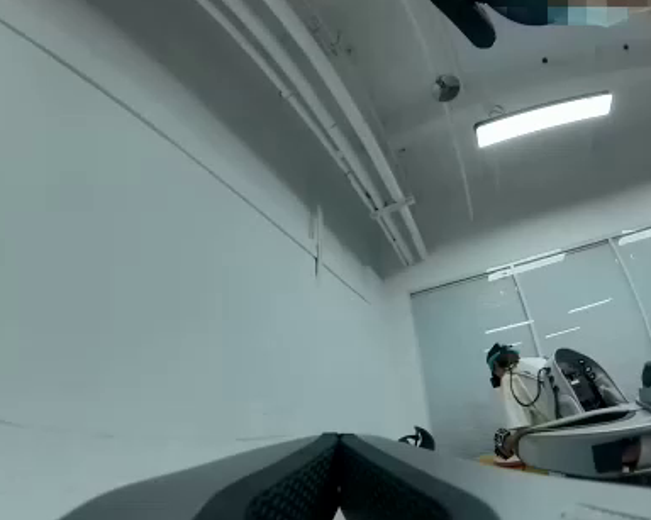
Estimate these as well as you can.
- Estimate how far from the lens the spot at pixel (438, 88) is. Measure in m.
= 1.45
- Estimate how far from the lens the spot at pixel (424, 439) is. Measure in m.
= 1.12
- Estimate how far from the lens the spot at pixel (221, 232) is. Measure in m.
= 1.04
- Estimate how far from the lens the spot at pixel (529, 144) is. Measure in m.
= 2.33
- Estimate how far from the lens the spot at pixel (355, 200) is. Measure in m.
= 2.95
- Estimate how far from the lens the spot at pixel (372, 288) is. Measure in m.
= 2.46
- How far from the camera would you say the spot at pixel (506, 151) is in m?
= 2.46
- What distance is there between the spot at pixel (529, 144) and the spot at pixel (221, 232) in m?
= 3.16
